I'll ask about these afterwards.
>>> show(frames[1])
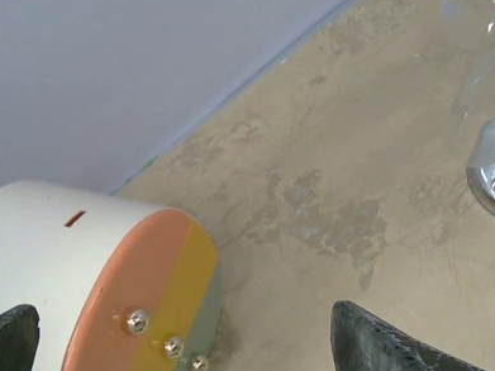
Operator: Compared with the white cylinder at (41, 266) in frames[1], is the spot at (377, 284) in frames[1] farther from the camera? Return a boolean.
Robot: True
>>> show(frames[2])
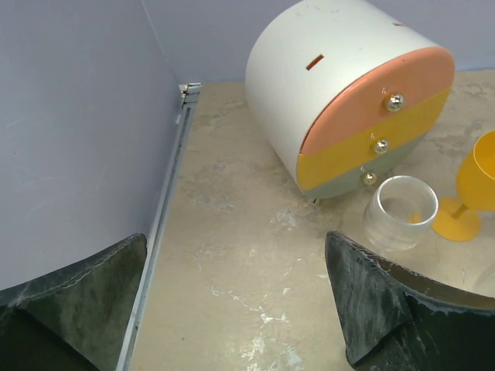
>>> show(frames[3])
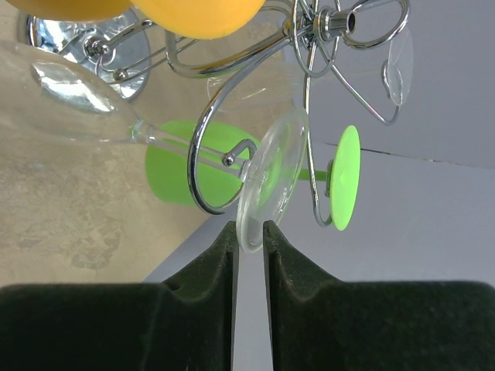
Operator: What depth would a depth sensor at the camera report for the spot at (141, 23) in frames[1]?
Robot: Approx. 604 millimetres.
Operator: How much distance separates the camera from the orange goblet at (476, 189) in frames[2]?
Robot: Approx. 345 millimetres.
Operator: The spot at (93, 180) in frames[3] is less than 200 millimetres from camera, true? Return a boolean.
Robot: False
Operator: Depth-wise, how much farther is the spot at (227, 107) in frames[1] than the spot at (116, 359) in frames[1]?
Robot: Approx. 378 millimetres.
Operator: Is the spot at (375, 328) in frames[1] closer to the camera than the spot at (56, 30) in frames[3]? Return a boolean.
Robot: True
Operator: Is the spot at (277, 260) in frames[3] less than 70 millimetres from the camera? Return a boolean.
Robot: False
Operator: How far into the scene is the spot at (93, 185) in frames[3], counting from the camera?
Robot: Approx. 416 millimetres.
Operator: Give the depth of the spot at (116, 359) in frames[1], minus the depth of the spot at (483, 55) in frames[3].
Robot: -97 millimetres.
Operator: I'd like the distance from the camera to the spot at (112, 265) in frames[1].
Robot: Approx. 354 millimetres.
